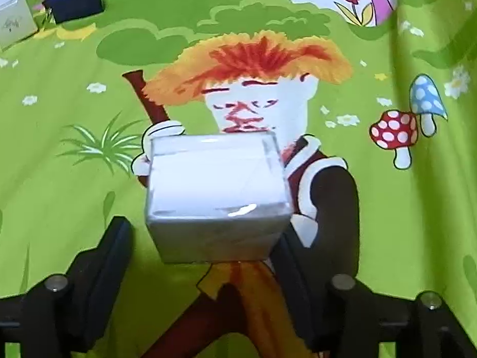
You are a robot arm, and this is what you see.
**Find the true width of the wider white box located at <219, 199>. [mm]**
Around 43 millimeters across.

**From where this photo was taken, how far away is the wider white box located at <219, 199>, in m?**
The depth is 0.091 meters.

